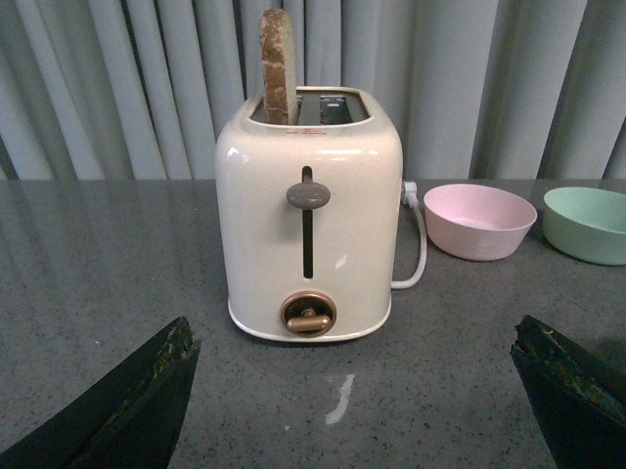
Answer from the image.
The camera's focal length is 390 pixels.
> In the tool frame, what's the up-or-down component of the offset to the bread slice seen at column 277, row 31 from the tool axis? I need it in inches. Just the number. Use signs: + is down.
-2.4
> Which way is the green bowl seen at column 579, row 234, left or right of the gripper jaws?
right
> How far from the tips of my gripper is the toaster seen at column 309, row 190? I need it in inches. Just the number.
4.7
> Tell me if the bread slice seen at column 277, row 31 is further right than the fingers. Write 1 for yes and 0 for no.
0
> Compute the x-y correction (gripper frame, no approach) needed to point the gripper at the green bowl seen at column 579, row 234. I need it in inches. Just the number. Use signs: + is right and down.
10.4, 4.8
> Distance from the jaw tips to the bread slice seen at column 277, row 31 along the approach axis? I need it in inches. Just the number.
9.3
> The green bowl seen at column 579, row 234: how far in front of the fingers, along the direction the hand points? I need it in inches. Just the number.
10.5
